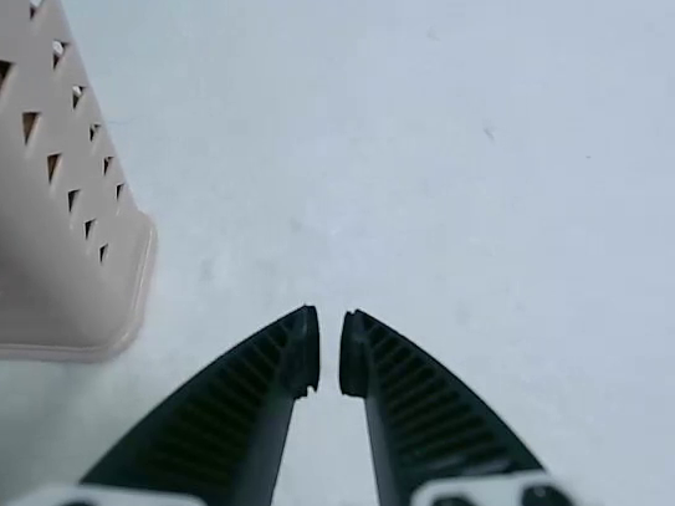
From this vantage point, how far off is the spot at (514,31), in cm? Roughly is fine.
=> 34 centimetres
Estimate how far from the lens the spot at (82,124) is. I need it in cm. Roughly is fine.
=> 17 centimetres
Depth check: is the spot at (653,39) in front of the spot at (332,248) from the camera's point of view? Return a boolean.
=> false
